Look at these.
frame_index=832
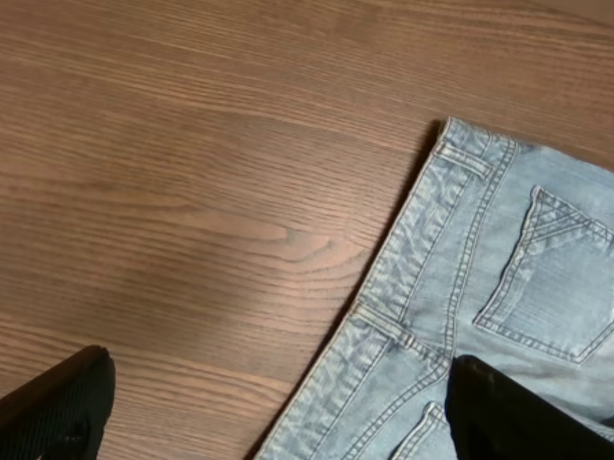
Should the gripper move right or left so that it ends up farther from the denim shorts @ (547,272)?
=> Left
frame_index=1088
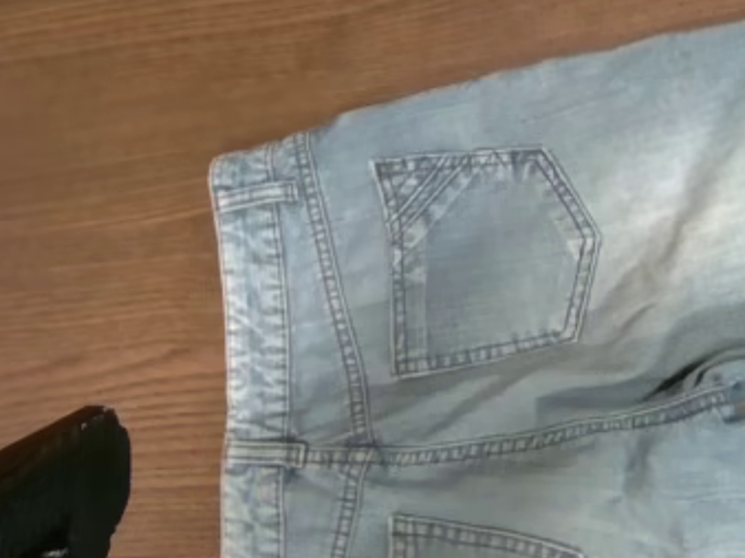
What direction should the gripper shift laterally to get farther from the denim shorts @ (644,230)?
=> Left
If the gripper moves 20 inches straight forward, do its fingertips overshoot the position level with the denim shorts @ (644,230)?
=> Yes
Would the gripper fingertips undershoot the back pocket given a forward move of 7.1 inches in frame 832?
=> Yes
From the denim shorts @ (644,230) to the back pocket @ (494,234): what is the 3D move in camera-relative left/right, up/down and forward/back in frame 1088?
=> Left by 3.5 inches; down by 0.1 inches; forward by 0.3 inches
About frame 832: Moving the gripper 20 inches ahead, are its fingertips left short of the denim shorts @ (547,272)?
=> No
